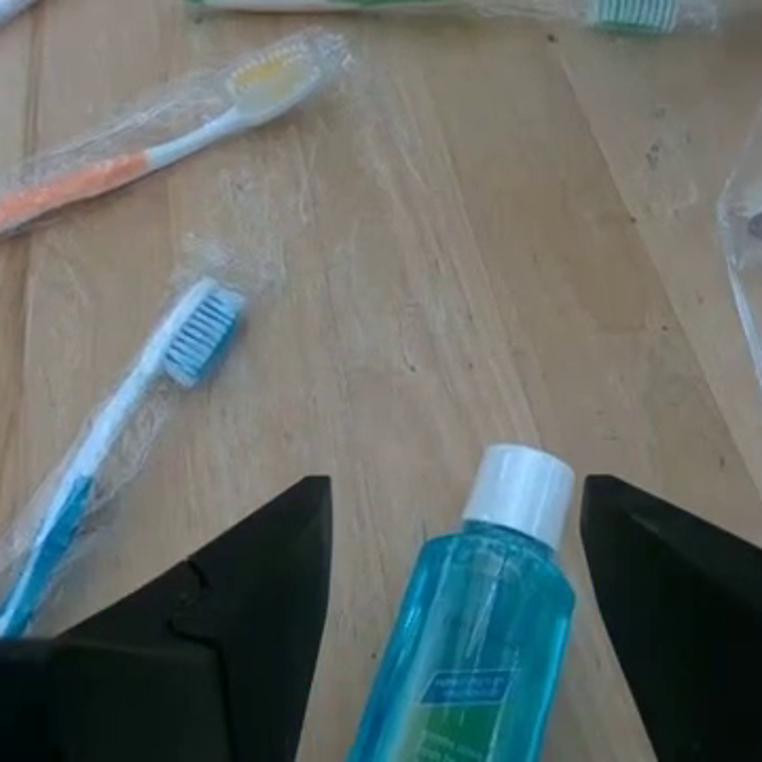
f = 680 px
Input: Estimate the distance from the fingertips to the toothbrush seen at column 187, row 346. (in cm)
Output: Approximately 10.7 cm.
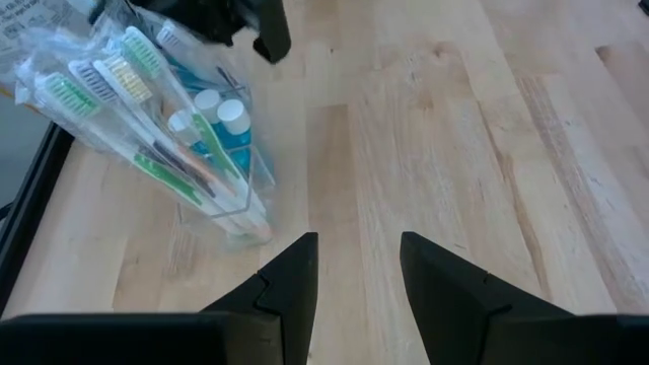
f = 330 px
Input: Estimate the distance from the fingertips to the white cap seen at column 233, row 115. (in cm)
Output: Approximately 19.0 cm.
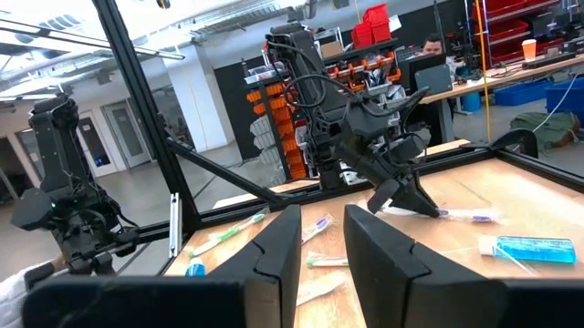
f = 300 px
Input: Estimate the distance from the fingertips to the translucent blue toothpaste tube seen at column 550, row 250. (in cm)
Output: Approximately 36.5 cm.
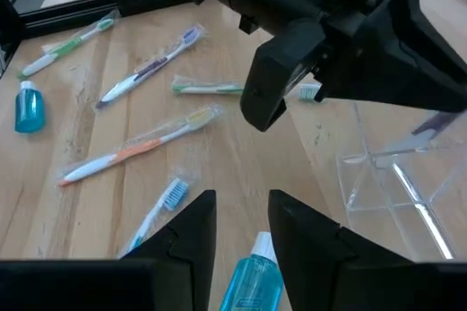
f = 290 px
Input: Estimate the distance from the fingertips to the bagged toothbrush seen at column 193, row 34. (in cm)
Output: Approximately 37.0 cm.
